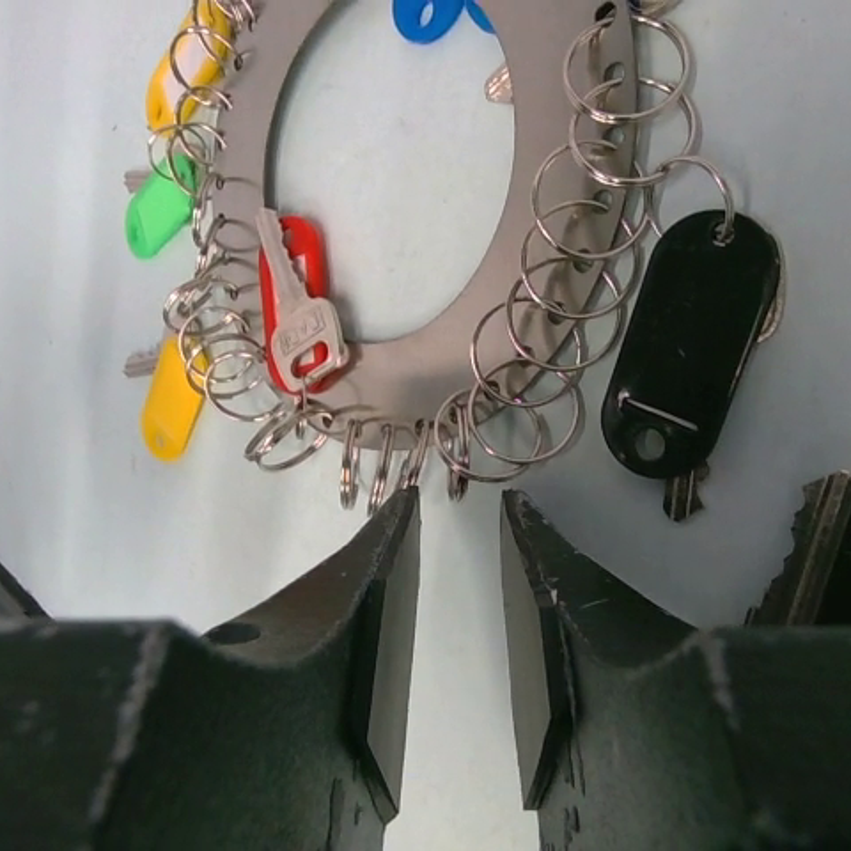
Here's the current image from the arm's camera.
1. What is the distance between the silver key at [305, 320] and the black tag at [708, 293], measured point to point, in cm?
Roughly 10.6 cm.
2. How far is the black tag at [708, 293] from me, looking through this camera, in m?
Maybe 0.119 m.
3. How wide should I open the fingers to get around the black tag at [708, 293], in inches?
About 0.9 in across.
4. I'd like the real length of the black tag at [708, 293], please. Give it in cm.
I'd guess 4.4 cm.
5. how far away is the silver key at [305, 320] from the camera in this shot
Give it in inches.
Approximately 7.2 in.
